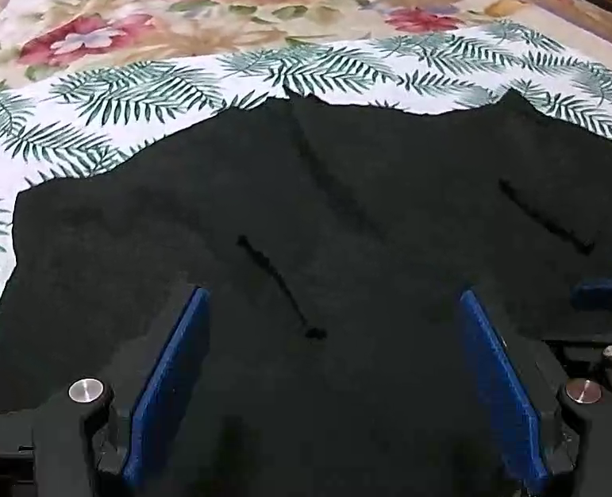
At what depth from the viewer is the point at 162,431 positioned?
0.277 feet

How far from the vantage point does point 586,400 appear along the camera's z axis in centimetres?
7.4

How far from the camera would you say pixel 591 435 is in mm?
66

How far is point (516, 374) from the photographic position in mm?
83

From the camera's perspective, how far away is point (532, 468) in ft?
0.224

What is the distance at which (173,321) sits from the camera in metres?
0.103

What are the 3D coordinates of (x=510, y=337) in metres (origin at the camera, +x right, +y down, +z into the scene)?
(0.040, 0.019, 0.093)

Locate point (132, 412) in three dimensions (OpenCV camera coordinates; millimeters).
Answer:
(-29, 28, 77)

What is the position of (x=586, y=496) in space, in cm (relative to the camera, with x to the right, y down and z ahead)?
(3.8, 3.7, 5.6)

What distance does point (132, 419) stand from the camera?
0.076 metres

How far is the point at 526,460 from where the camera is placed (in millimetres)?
70

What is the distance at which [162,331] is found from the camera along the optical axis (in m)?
0.100

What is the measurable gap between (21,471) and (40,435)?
0.011 m
